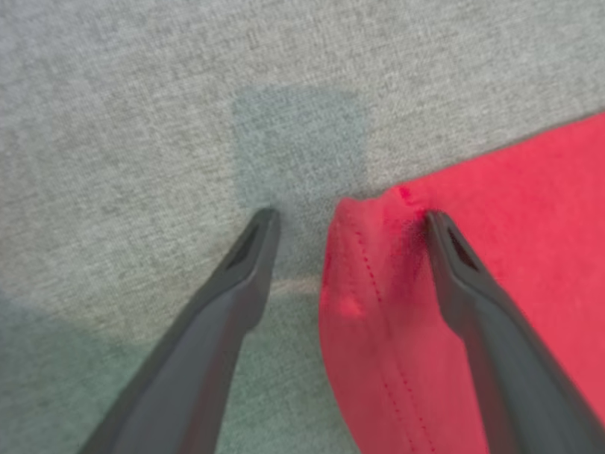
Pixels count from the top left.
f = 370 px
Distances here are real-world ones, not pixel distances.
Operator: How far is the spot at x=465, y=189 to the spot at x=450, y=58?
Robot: 3.6 cm
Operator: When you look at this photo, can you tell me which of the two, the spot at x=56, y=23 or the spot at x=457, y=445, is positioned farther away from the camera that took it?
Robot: The spot at x=457, y=445
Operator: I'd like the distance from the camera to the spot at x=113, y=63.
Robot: 8.7 cm
